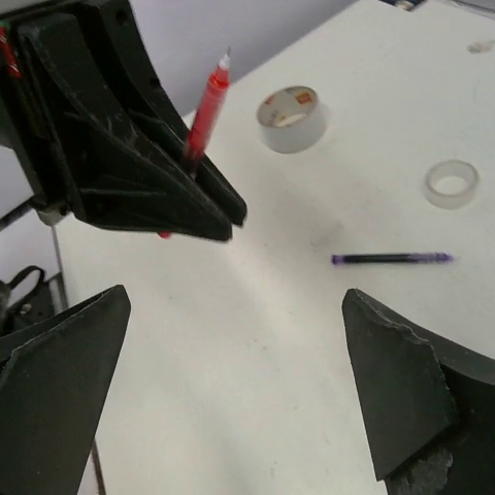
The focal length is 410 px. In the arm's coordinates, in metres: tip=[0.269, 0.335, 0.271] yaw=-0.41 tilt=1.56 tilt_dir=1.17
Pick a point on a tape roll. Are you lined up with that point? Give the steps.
Tape roll: pixel (289, 128)
Spot straight below the gripper: (349, 448)
Gap right in the image ~ -0.015 m
Gap up in the image ~ 0.362 m
Image right, in the arm's axes = (cos(yaw), sin(yaw)) = (cos(-0.41), sin(-0.41)) = (0.917, -0.399)
Image up, in the arm's axes = (-sin(yaw), cos(yaw)) = (0.399, 0.917)
Move = gap right * image right + gap up * image up = -0.015 * (0.917, -0.399) + 0.362 * (0.399, 0.917) = (0.131, 0.338) m
Target = tip + move = (0.269, 0.335) + (0.131, 0.338) = (0.400, 0.673) m
Length of the move = sqrt(0.131**2 + 0.338**2) = 0.362 m
Lined up (within 0.02 m)? 0.362 >= 0.02, so no
